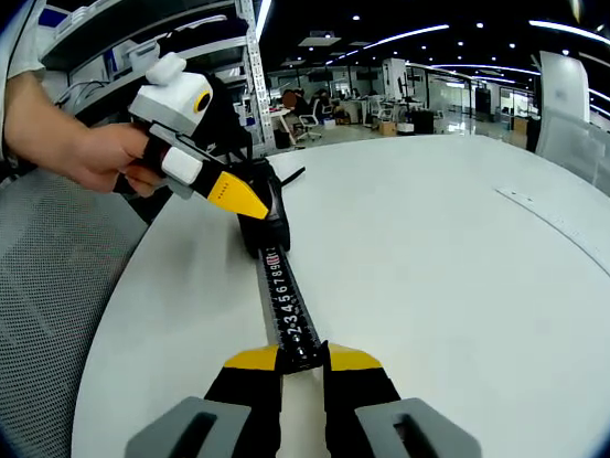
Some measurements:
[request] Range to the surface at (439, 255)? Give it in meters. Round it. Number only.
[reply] 0.19
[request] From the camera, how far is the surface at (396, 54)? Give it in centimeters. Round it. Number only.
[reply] 446
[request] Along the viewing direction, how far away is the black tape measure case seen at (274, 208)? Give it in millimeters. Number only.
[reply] 202
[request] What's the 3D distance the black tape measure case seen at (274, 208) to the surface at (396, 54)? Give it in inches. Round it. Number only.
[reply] 261
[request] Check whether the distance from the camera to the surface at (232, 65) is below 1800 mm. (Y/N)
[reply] Y
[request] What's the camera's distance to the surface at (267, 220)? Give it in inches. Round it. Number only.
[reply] 8
